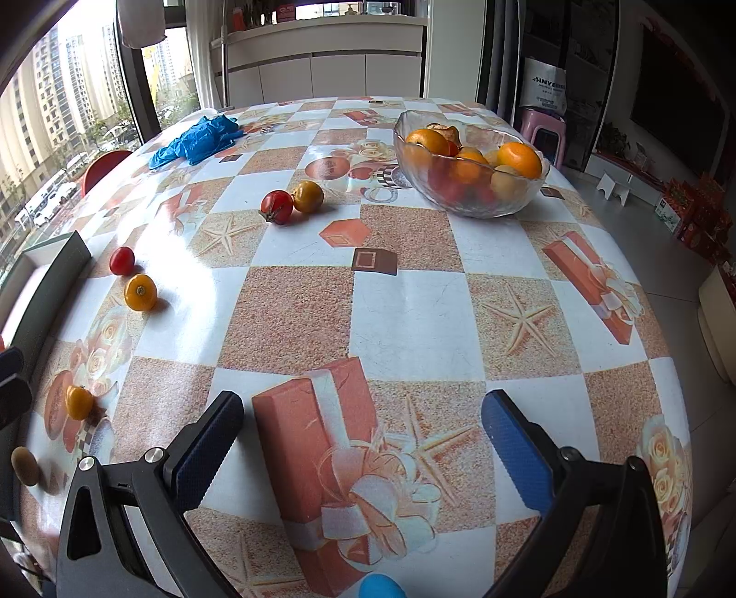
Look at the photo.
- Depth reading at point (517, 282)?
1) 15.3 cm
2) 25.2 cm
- 1)
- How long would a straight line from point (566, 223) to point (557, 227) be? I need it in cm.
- 1.4 cm.
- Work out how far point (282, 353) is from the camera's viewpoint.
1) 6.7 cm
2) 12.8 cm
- 2)
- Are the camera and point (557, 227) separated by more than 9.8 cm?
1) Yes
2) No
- 1)
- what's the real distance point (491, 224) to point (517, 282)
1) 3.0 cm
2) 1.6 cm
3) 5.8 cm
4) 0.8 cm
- 3)
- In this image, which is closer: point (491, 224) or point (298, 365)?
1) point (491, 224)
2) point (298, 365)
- 2)
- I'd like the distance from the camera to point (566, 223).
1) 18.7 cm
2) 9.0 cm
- 1)
